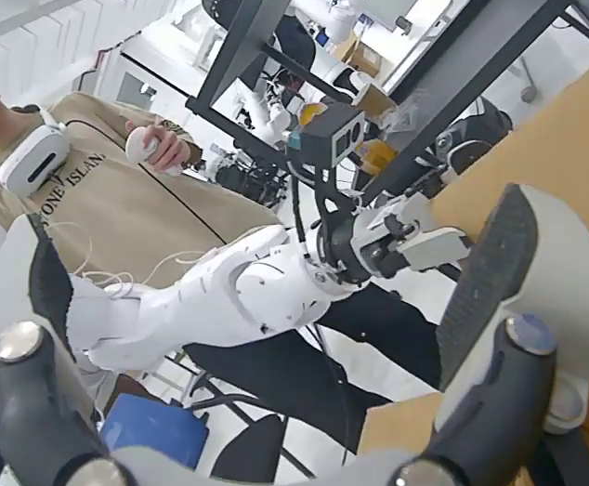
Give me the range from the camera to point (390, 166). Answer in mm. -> 689mm
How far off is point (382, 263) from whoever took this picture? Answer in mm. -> 362mm
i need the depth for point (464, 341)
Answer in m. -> 0.090m
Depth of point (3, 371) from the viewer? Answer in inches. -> 3.1in
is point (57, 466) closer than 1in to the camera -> nope
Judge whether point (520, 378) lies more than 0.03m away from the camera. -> yep
